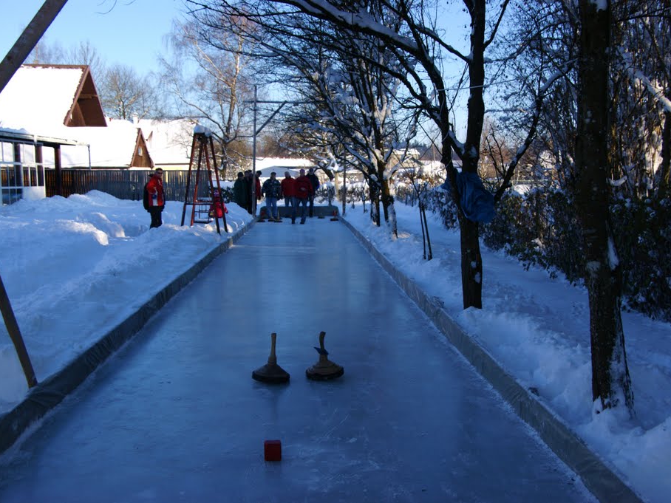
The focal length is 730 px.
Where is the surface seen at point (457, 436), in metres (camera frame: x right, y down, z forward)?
(0.81, 1.23, 4.84)

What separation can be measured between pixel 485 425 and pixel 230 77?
5204cm

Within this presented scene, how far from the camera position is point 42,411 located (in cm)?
507

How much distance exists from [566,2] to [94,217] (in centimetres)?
1468

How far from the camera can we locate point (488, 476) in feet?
13.7

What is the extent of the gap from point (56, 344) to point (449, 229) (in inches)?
640

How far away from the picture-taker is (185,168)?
67097mm

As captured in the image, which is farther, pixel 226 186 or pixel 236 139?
pixel 236 139

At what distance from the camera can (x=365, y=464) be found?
4315 millimetres

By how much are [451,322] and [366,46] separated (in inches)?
297

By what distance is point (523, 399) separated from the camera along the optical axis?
16.9ft

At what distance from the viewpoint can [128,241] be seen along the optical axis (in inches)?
675

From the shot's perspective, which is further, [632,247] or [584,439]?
[632,247]

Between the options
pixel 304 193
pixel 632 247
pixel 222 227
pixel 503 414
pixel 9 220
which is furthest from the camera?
pixel 304 193

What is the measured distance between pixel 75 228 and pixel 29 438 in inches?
489

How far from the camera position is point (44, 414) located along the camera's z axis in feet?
16.7

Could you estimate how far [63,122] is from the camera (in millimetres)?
37002

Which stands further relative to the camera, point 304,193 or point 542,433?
point 304,193

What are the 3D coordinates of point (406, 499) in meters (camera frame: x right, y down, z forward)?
(0.37, 1.31, 3.85)

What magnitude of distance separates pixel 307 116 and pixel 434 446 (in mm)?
19604

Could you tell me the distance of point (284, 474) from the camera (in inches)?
163

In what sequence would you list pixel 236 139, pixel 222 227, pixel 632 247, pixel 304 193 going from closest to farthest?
1. pixel 632 247
2. pixel 222 227
3. pixel 304 193
4. pixel 236 139

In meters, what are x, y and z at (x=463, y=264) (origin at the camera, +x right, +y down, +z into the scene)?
(1.47, 0.15, 8.35)
